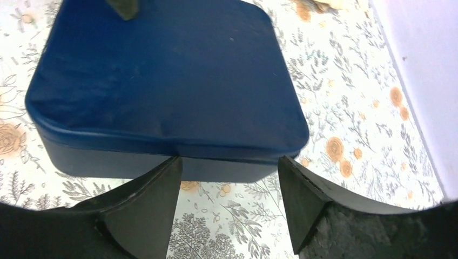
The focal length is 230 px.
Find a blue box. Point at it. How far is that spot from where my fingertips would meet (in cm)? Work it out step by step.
Where the fingertips would meet: pixel (229, 160), depth ≈ 14.9 cm
Blue box: pixel (164, 84), depth ≈ 15.5 cm
Forward = object depth - fingertip depth = 15.5 - 14.9 = 0.6 cm
Right of the fingertips ≈ -4.4 cm
Down from the fingertips ≈ -5.0 cm
Distance = √(forward² + right² + down²) = √(0.6² + (-4.4)² + (-5.0)²) = 6.7 cm
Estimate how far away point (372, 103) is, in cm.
42.2
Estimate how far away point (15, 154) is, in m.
0.208
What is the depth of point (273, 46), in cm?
21.5
